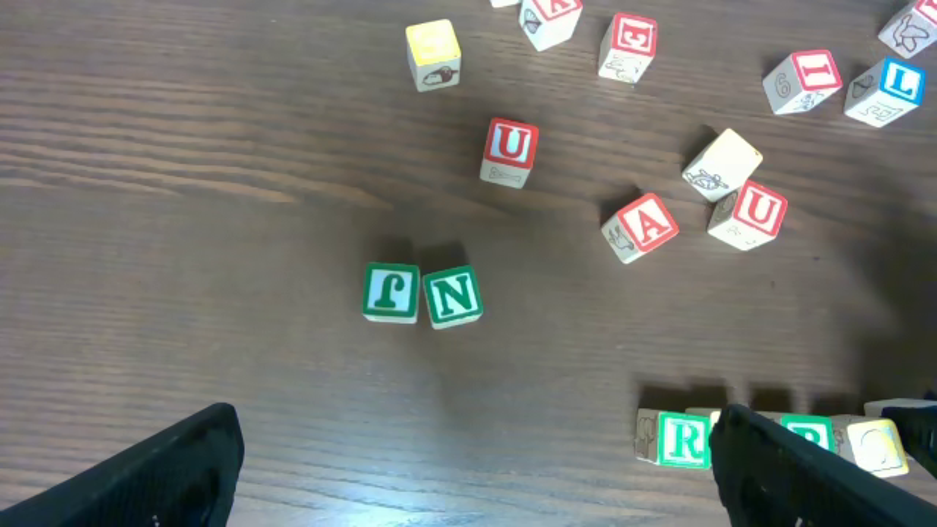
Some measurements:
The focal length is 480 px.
Starting at the green-lettered cube located at 391,278 in the picture, which direction, right or left, leads horizontally to the red-lettered cube located at 639,229?
right
In this photo, which edge of the red-lettered cube located at 639,229 faces toward the yellow block located at 431,37: right or left?
left
